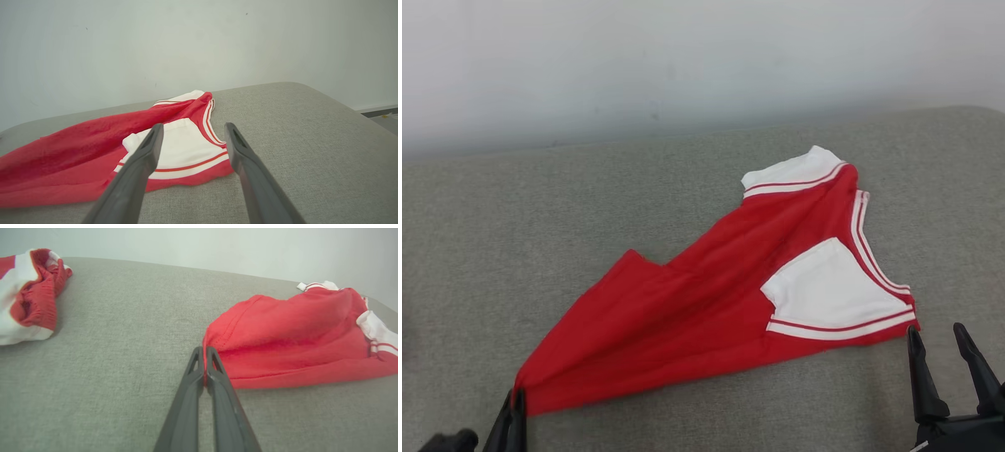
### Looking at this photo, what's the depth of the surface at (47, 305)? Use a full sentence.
The camera sees the surface at (47, 305) at a depth of 14.6 cm.

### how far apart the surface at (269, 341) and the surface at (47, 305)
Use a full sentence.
The distance of the surface at (269, 341) from the surface at (47, 305) is about 23.5 cm.

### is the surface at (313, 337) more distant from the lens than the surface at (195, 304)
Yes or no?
no

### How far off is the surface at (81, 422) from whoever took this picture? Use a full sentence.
The photo places the surface at (81, 422) at a depth of 11.2 cm.

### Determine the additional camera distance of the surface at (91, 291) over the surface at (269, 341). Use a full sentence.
The distance from the camera to the surface at (91, 291) minus the distance to the surface at (269, 341) comes out to 6.0 cm.

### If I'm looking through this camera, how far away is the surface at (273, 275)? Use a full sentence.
The surface at (273, 275) is at a depth of 58.6 cm.

